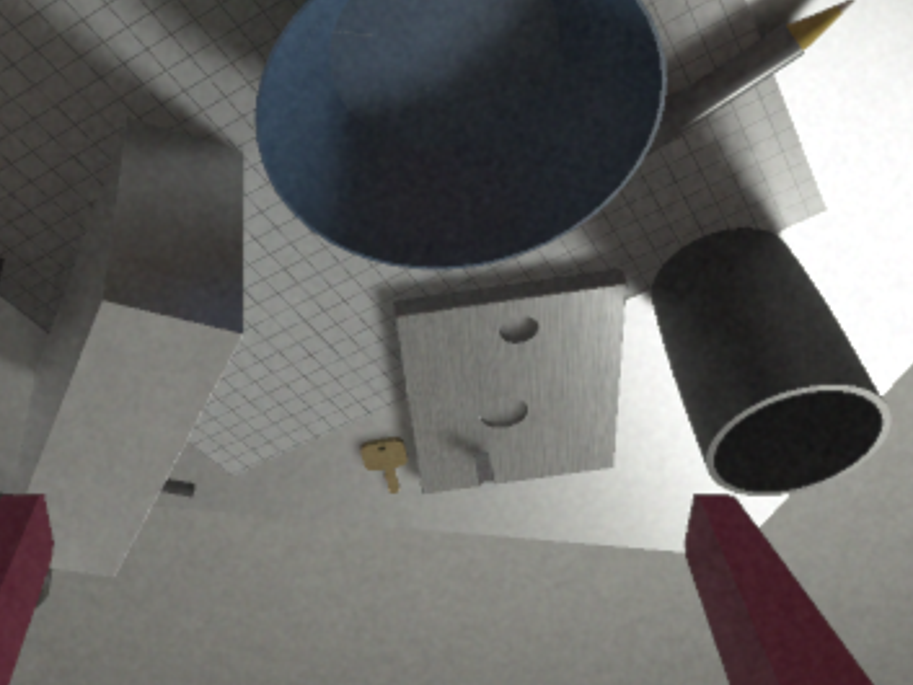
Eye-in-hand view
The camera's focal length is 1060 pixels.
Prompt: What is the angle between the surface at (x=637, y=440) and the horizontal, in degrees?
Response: approximately 0 degrees

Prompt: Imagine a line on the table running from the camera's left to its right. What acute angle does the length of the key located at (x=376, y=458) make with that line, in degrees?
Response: approximately 83 degrees

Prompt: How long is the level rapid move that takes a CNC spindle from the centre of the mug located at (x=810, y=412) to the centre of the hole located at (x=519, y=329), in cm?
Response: approximately 9.3 cm

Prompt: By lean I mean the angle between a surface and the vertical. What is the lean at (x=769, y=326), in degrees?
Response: approximately 1 degree

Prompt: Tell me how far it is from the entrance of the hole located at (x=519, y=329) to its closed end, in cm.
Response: approximately 0.5 cm

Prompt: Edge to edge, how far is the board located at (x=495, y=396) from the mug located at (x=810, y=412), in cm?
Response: approximately 1.3 cm

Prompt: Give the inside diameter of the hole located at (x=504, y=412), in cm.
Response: approximately 2.3 cm

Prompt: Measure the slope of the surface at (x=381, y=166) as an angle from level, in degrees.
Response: approximately 54 degrees

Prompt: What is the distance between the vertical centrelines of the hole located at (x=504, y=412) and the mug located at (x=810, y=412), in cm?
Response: approximately 11.8 cm

